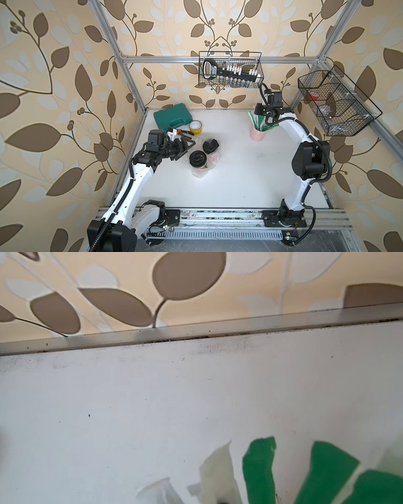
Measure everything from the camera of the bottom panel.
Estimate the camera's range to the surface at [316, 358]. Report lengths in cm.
32.4 centimeters
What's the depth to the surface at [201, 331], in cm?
38.5 centimeters
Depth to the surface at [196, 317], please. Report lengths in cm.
38.4 centimeters
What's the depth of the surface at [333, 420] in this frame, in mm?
290 millimeters
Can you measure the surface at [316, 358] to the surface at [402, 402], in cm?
9.9 centimeters
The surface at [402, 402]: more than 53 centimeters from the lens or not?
No
